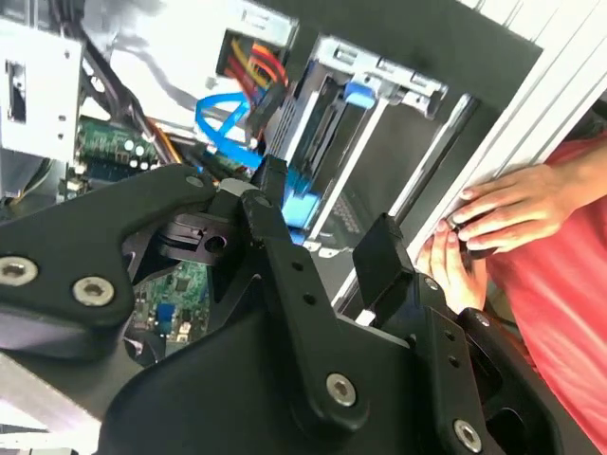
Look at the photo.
| camera depth of the spot at pixel (548,273) (m) | 0.697 |
| front-most of the spot at pixel (470,331), the spot at pixel (487,94) | spot at pixel (470,331) |
| the spot at pixel (511,213) vs the spot at pixel (354,20) farther | spot at pixel (511,213) |
| depth at the spot at pixel (211,210) (m) | 0.112 |
| Euclidean the spot at pixel (511,213)–the spot at pixel (487,94) (m) | 0.296 |
